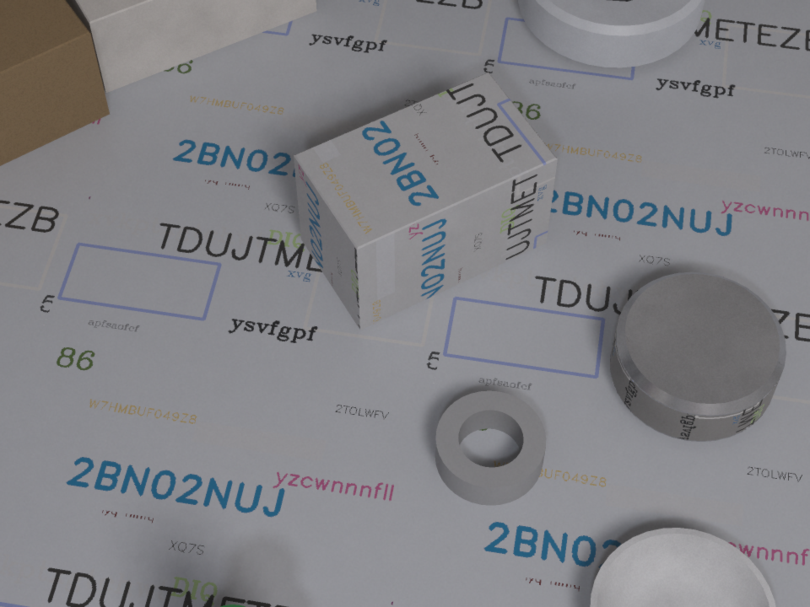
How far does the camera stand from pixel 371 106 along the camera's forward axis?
2.932 feet

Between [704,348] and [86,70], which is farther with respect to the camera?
[86,70]

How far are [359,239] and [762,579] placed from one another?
24.9 centimetres

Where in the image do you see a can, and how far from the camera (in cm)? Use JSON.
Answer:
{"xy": [697, 356], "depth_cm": 75.8}

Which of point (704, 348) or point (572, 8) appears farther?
point (572, 8)

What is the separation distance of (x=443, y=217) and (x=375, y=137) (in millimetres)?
58

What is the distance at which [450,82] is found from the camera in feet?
2.967

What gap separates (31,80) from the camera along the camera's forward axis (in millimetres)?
833

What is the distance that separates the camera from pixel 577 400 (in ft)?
2.573

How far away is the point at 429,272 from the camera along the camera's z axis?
31.44 inches

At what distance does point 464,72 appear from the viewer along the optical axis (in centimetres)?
90.8

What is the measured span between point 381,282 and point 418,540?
13.3 cm

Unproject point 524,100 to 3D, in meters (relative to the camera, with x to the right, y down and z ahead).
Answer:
(0.070, -0.119, 0.897)

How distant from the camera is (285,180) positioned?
863 millimetres

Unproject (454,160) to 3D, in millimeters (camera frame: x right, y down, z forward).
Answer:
(25, -73, 776)

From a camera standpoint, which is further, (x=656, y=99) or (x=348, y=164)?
(x=656, y=99)

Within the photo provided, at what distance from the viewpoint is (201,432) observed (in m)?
0.773

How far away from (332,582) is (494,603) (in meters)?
0.078
